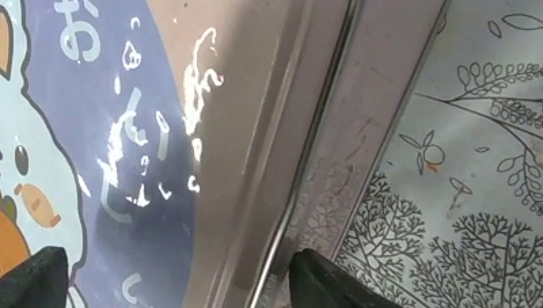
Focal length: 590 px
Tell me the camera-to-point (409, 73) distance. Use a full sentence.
From the lens, point (409, 73) is about 15.4cm away.

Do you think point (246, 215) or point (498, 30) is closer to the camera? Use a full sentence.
Of point (246, 215) and point (498, 30), the camera is closer to point (246, 215).

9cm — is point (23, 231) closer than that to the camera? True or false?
false

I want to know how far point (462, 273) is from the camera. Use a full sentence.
Point (462, 273) has a depth from the camera of 17.4cm.

